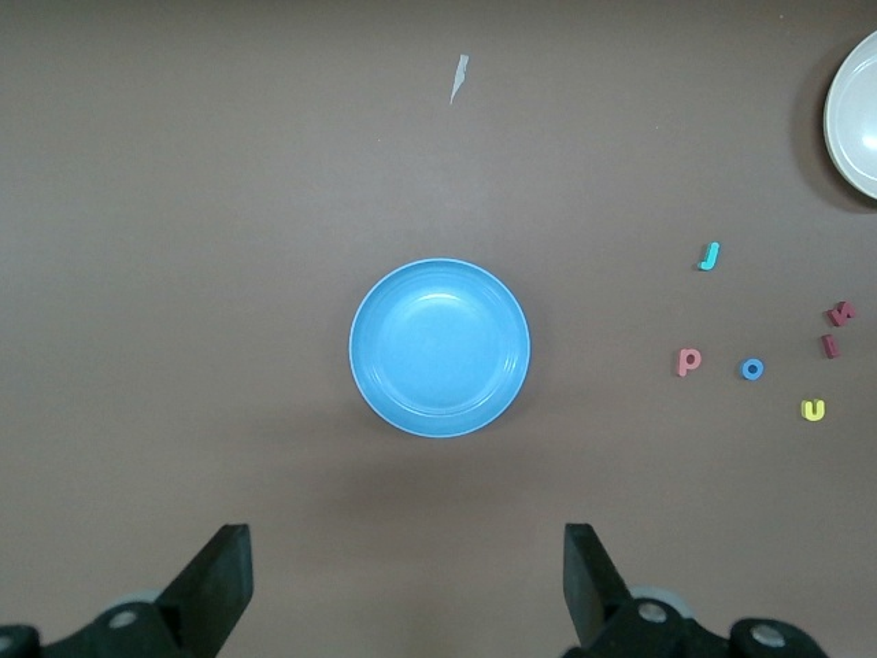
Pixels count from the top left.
[INFO] the blue plate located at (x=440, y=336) target offset from the fingertips: Right: 0.7 centimeters / up: 2.2 centimeters / forward: 43.6 centimeters
